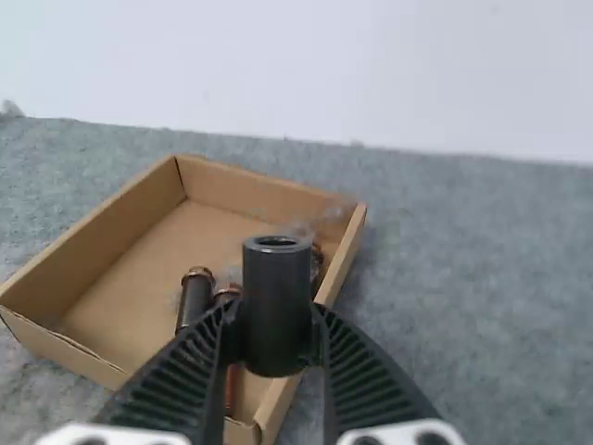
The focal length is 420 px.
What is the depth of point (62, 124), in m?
0.42
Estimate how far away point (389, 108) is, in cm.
36.6
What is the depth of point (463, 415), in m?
0.21
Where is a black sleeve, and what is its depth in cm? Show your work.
Pixel: (276, 301)
Endpoints: (241, 305), (310, 306)
Apparent size = sqrt((310 - 241)^2 + (306 - 305)^2) = 69 px
Real size: about 2.0 cm
Distance from the camera = focal length * real size / apparent size = 420 * 2.0 / 69 = 12.2 cm
